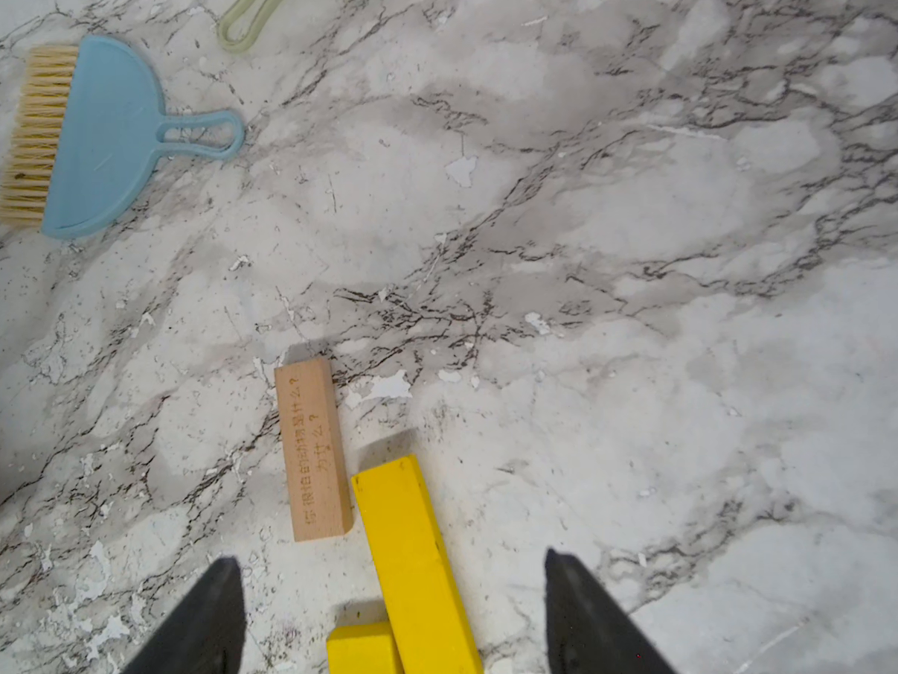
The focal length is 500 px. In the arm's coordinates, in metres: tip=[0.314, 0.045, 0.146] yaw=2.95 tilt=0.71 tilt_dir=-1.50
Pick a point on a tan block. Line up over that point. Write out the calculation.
Tan block: pixel (311, 449)
Going straight down, the gripper lands at: (449, 492)
Offset right in the picture: about -0.062 m
Offset up in the picture: about 0.017 m
Picture right, in the arm's axes = (cos(yaw), sin(yaw)) = (cos(2.95), sin(2.95)) = (-0.982, 0.190)
Picture up, in the arm's axes = (-sin(yaw), cos(yaw)) = (-0.190, -0.982)
Move = offset right * picture right + offset up * picture up = -0.062 * (-0.982, 0.190) + 0.017 * (-0.190, -0.982) = (0.058, -0.028) m
New position = tip + move = (0.314, 0.045) + (0.058, -0.028) = (0.372, 0.017) m
Distance to move = sqrt(0.058^2 + (-0.028)^2) = 0.064 m
Lined up already (within 0.02 m)? 0.064 >= 0.02, so no
